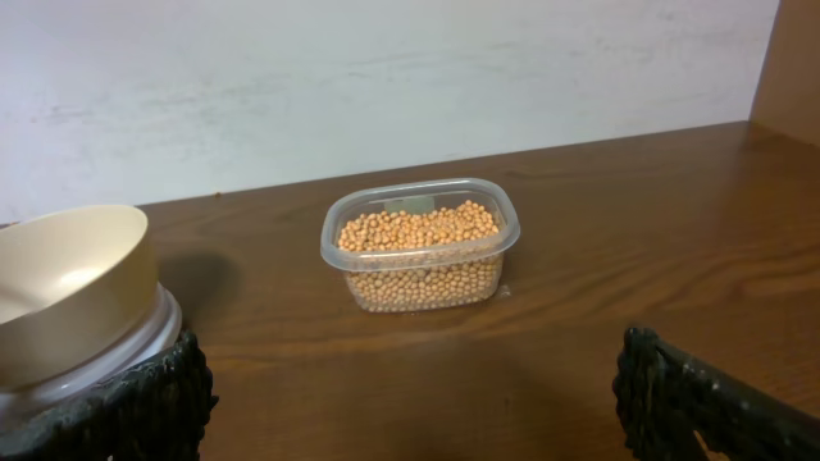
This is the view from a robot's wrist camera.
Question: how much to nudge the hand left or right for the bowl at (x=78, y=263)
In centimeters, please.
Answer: left by 29.9

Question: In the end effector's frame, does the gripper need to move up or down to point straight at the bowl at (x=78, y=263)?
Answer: down

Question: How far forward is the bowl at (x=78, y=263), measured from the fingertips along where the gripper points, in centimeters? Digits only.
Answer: 25.3

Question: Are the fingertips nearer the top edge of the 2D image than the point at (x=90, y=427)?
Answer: yes

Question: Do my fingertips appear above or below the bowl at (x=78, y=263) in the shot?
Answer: below

